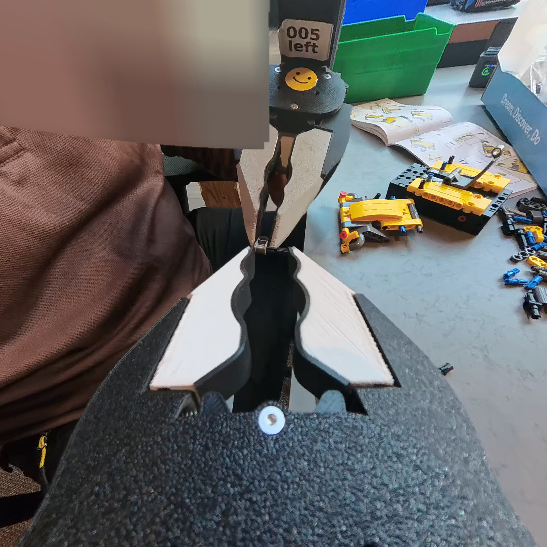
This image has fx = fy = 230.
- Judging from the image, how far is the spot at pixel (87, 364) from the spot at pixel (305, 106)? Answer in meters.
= 0.290
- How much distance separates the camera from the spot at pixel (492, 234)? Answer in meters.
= 0.239
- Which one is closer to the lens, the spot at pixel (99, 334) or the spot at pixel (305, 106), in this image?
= spot at pixel (305, 106)
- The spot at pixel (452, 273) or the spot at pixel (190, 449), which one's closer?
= spot at pixel (190, 449)
